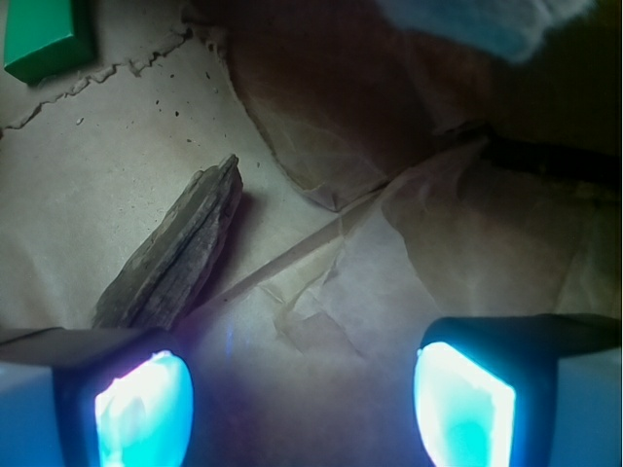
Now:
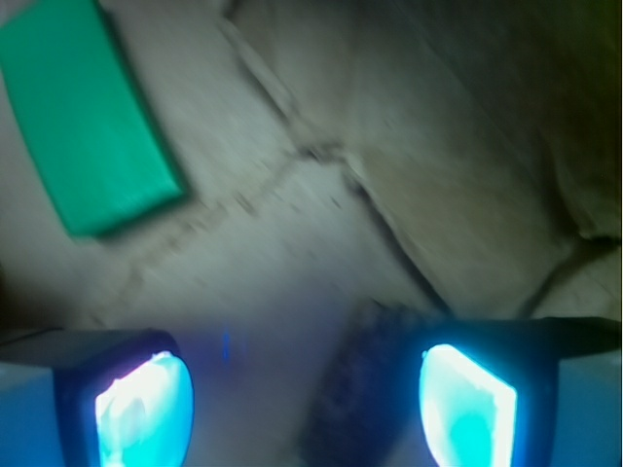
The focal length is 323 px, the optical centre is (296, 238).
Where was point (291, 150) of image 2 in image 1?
[180, 33]
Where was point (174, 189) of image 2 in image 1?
[70, 36]
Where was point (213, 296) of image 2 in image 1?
[88, 131]
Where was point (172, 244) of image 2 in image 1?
[71, 91]
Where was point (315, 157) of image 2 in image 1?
[199, 39]
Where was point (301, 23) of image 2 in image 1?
out of view
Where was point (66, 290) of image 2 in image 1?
out of view
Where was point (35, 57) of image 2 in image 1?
out of view
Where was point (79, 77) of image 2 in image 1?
out of view
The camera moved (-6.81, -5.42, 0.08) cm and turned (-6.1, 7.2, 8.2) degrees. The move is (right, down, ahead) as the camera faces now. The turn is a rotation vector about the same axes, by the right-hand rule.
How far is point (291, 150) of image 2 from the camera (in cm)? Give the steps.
Match in image 1: (180, 33)
Lens distortion: too large to triangulate
Depth: about 10.1 cm
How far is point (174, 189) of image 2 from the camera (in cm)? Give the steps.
Match in image 1: (70, 36)
Lens distortion: too large to triangulate
Depth: about 8.2 cm
